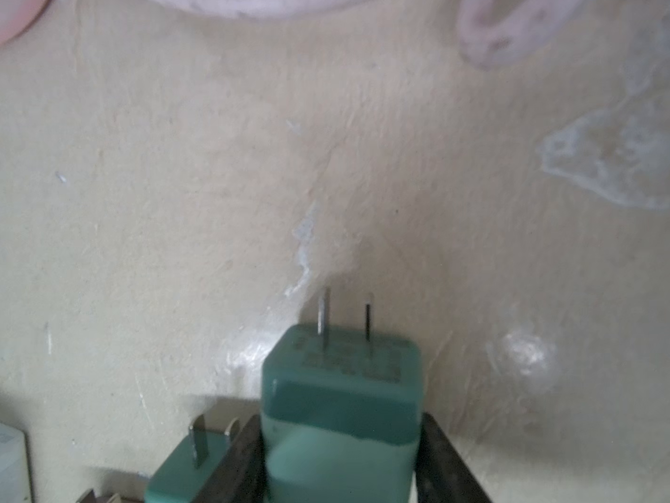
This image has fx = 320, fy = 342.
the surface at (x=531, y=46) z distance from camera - 7.6 centimetres.
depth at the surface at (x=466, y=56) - 7.9 centimetres.
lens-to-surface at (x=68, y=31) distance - 10.2 centimetres.
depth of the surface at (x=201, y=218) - 10.6 centimetres.
